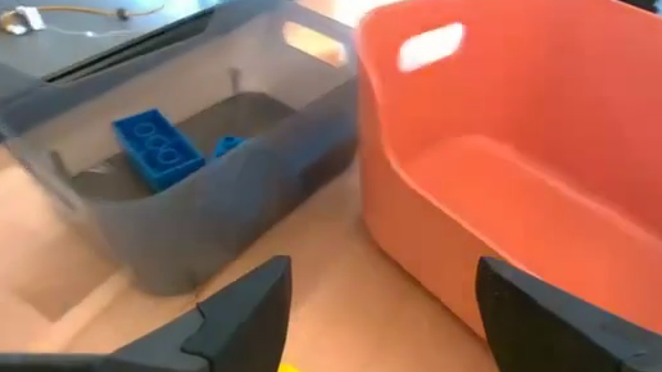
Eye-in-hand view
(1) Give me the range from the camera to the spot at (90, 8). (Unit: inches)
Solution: approx. 93.3 inches
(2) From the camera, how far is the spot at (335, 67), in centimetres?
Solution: approx. 31.0 centimetres
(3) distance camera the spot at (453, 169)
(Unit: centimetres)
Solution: approx. 31.0 centimetres
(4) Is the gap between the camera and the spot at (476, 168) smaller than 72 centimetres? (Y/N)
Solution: Y
